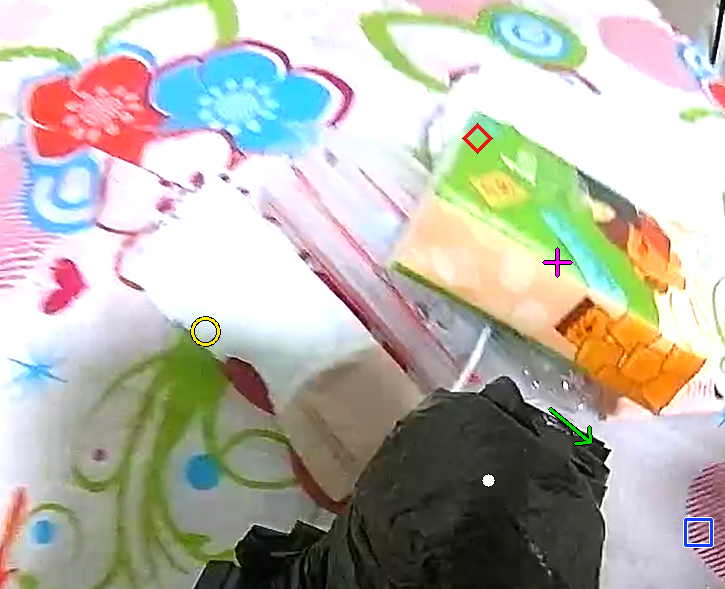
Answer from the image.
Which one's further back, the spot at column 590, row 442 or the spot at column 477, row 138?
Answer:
the spot at column 477, row 138
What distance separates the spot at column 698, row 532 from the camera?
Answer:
154 mm
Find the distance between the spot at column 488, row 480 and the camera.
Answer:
93 mm
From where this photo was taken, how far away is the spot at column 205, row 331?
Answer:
163 mm
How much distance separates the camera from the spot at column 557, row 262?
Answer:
130 mm
